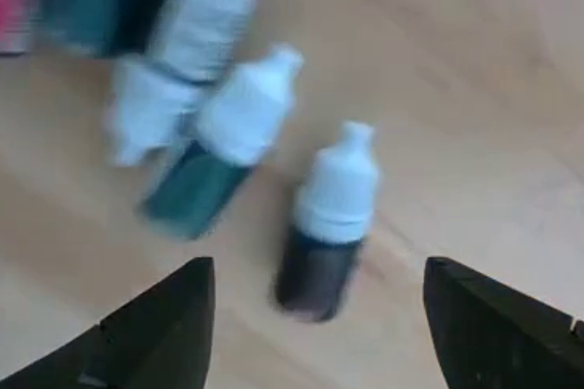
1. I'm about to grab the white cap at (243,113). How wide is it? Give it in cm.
About 1.4 centimeters.
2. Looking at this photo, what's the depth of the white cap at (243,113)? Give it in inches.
Estimated at 4.2 inches.
